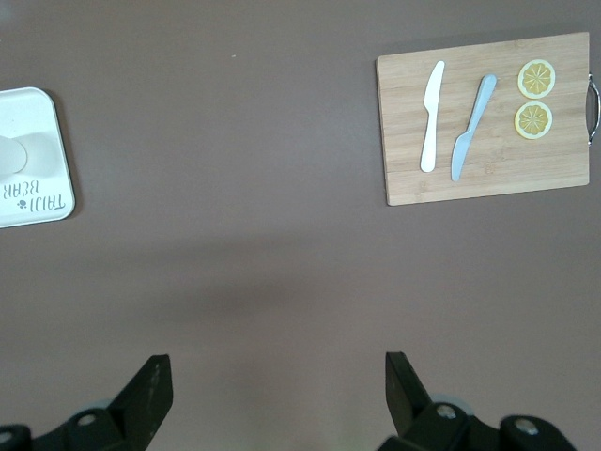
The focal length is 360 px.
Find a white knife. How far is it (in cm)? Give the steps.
Location: (433, 89)
Edge pixels: (425, 171), (436, 64)
Apparent span = sqrt((436 - 425)^2 + (171 - 64)^2) = 108 px
Actual span ≈ 16.9 cm
Depth = focal length * actual span / apparent span = 360 * 16.9 / 108 = 56.3 cm
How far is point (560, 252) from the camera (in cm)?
62.0
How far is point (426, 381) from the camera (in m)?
0.654
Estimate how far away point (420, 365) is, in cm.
65.1
